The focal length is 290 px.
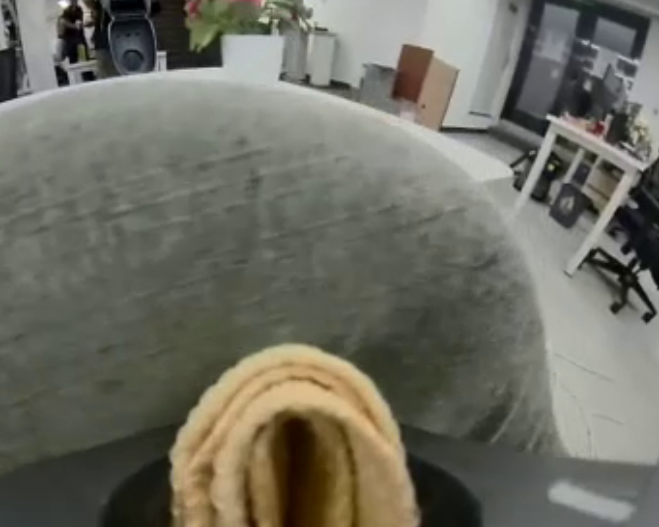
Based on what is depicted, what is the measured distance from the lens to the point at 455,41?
3098 millimetres

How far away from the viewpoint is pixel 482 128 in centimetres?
456.6

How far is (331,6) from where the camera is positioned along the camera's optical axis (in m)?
3.381

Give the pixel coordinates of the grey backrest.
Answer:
[130, 261]

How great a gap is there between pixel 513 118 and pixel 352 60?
2987mm

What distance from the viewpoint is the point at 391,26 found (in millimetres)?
2986

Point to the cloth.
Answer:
(294, 485)

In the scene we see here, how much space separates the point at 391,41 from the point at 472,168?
12.991ft

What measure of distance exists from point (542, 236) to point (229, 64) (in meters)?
2.442

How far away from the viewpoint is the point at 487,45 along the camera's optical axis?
3454mm

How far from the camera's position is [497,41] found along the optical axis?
352.0 centimetres

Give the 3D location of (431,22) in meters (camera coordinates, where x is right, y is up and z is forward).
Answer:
(1.269, 2.705, 2.752)

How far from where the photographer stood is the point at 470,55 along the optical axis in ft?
11.124

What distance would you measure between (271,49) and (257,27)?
1.13 inches

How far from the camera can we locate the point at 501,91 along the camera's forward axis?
4300 mm

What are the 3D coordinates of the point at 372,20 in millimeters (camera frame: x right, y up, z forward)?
(656, 3052, 3099)
